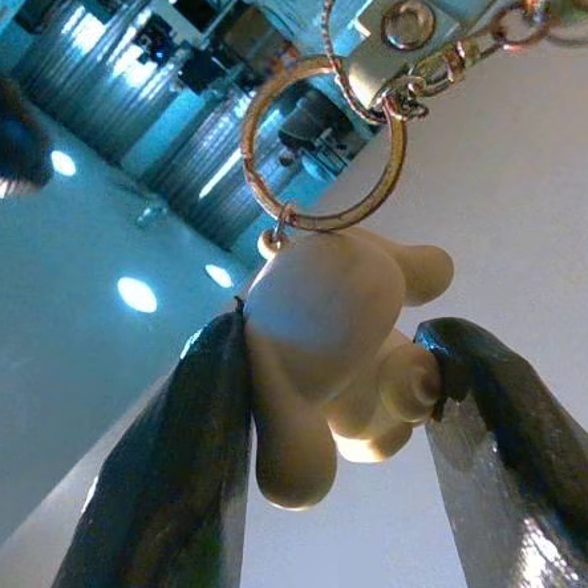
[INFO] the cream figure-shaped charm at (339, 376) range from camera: 8 cm
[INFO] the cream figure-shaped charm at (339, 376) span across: 3 cm
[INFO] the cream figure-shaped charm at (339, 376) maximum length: 4 cm
